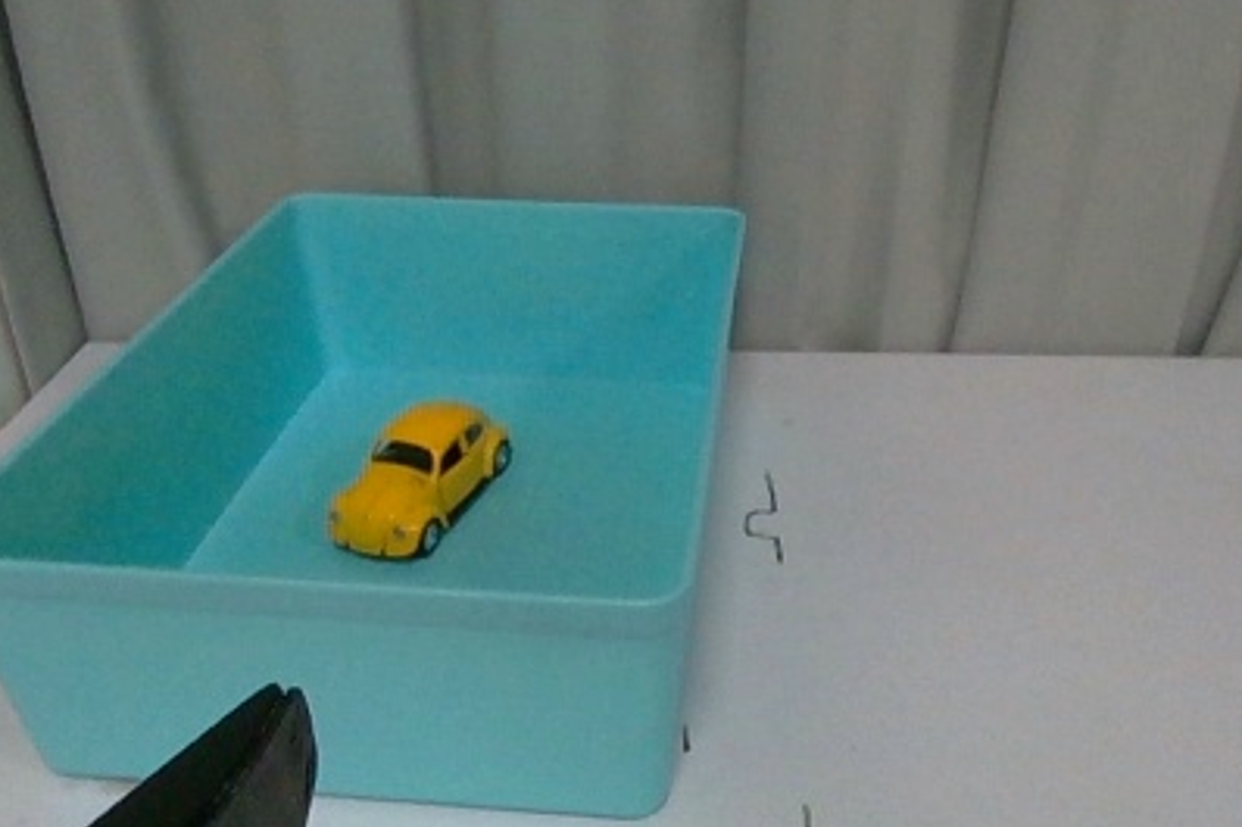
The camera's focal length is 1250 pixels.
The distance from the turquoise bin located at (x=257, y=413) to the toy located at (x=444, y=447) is 11.2 centimetres.
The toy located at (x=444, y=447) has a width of 4.6 centimetres.
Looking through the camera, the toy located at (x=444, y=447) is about 52.4 centimetres away.
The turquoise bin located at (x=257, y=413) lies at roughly 57.8 centimetres from the camera.
